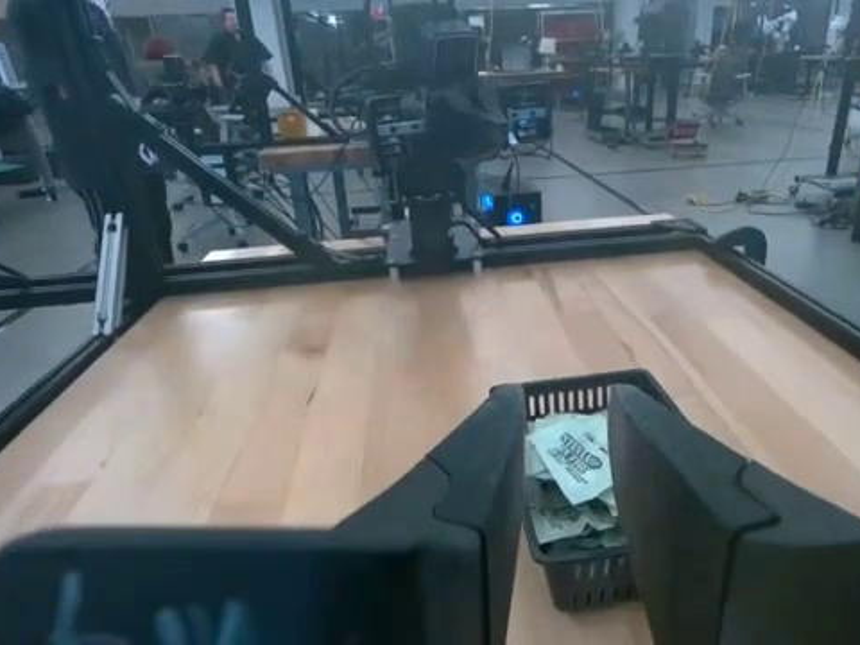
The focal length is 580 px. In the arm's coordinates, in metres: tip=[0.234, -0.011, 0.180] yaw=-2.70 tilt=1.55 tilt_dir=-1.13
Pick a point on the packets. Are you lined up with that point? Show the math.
Packets: at (570, 470)
Going straight down, the gripper lands: below the picture
Offset right in the picture ≈ 0.017 m
Offset up in the picture ≈ 0.173 m
Picture right, in the arm's axes = (cos(yaw), sin(yaw)) = (cos(-2.70), sin(-2.70)) = (-0.904, -0.427)
Picture up, in the arm's axes = (-sin(yaw), cos(yaw)) = (0.427, -0.904)
Move = offset right × picture right + offset up × picture up = 0.017 × (-0.904, -0.427) + 0.173 × (0.427, -0.904) = (0.059, -0.164) m
New position = tip + move = (0.234, -0.011) + (0.059, -0.164) = (0.293, -0.175) m
Length of the move = √(0.059² + (-0.164)²) = 0.174 m
Lined up (within 0.02 m)? 0.174 ≥ 0.02, so no
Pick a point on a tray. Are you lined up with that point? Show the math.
Tray: at (565, 389)
Going straight down, the gripper lands: below the picture
Offset right in the picture ≈ 0.022 m
Offset up in the picture ≈ 0.259 m
Picture right, in the arm's axes = (cos(yaw), sin(yaw)) = (cos(-2.70), sin(-2.70)) = (-0.904, -0.427)
Picture up, in the arm's axes = (-sin(yaw), cos(yaw)) = (0.427, -0.904)
Move = offset right × picture right + offset up × picture up = 0.022 × (-0.904, -0.427) + 0.259 × (0.427, -0.904) = (0.091, -0.244) m
New position = tip + move = (0.234, -0.011) + (0.091, -0.244) = (0.325, -0.255) m
Length of the move = √(0.091² + (-0.244)²) = 0.260 m
Lined up (within 0.02 m)? 0.260 ≥ 0.02, so no
